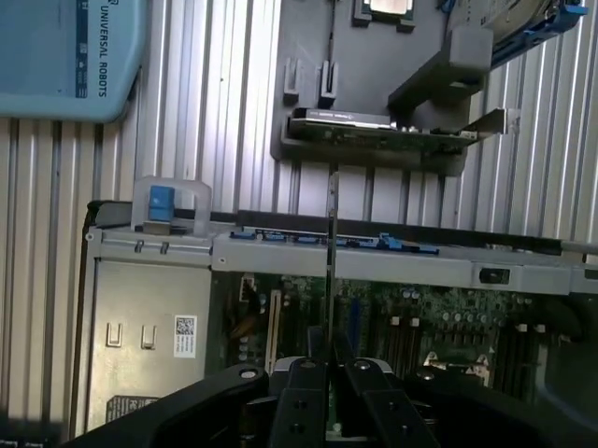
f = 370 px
### how far away is the point at (153, 127) from the camera in this shot
In centimeters, please. Roughly is fine.
It's roughly 37 cm from the lens.

### What's the range from the camera to the point at (92, 275) in centimeters? Roughly is fine.
Estimated at 21 cm.

### What depth does the camera see the point at (285, 317) at in centimeters? Roughly is fine.
That's 37 cm.

### Checking: how far is the point at (573, 343) from my camera right now in centimeters? Roughly is fine.
Looks like 36 cm.

### How far into the scene is the point at (191, 365), counting from the camera in centimeters? Roughly is fine.
It's about 22 cm away.

### Check whether the distance from the camera to the point at (151, 417) exceeds 11 cm.
no

